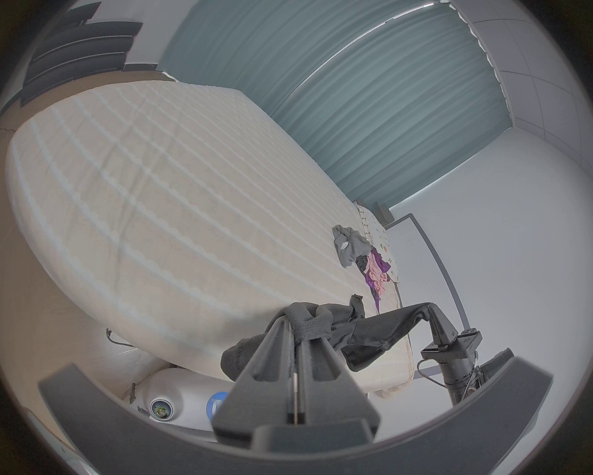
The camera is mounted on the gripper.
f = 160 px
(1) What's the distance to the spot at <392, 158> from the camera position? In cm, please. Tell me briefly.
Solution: 144.1 centimeters, roughly.
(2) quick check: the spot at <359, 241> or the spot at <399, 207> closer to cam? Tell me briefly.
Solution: The spot at <359, 241> is nearer.
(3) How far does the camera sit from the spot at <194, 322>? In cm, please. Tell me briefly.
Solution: 21.0 centimeters, roughly.
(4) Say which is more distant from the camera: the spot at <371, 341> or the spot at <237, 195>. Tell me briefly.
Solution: the spot at <237, 195>
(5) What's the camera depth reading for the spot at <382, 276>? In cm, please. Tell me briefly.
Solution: Depth: 82.7 centimeters.
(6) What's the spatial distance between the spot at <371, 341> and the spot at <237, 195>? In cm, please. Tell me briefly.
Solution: roughly 45.7 centimeters
